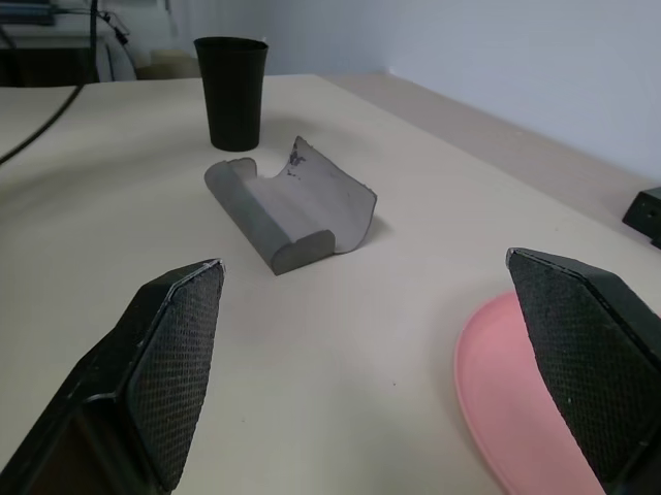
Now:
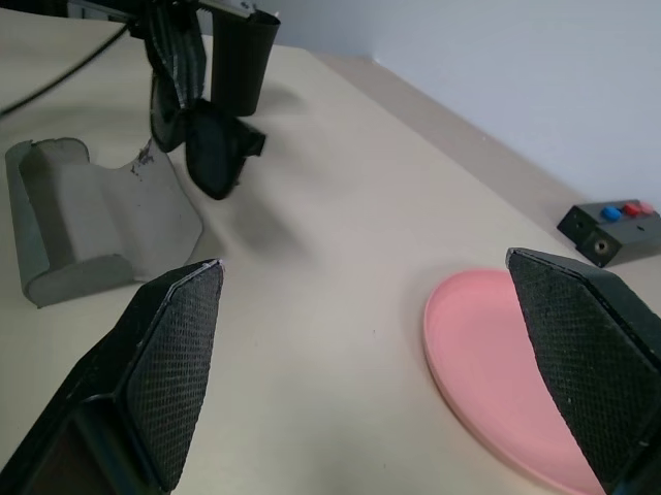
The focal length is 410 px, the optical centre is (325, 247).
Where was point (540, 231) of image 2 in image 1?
[601, 228]
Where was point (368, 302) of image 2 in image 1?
[387, 345]
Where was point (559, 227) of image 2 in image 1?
[625, 220]
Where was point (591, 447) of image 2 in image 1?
on the gripper
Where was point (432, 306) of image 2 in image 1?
[468, 342]
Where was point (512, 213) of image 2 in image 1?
[563, 212]
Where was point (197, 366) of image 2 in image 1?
on the gripper
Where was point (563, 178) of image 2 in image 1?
[621, 163]
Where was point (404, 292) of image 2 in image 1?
[433, 326]
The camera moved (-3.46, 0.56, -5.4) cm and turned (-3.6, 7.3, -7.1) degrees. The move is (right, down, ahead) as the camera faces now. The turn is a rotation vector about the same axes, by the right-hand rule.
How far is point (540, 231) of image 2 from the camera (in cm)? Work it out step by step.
In image 1: (601, 228)
Lens distortion: small
With the camera's turn undone = (601, 228) rotated by (3.6, -7.3, 7.1) degrees = (533, 233)
Parallax in x = 533 − 540 = -7 px, too small to triangulate
Estimated depth ≈ 50.4 cm
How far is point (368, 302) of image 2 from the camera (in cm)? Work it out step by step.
In image 1: (387, 345)
Lens distortion: small
With the camera's turn undone = (387, 345) rotated by (3.6, -7.3, 7.1) degrees = (323, 321)
Parallax in x = 323 − 368 = -45 px
Pixels from centre = 323 − 325 = -2 px
Depth = (focal length × move right − pixels from centre × move ahead) ÷ parallax = (410 × (-3.46) − (-2) × (-5.4)) ÷ (-45) = (-1418.6 − 10.8) ÷ (-45) = -1429.4 ÷ (-45) = 31.8 cm
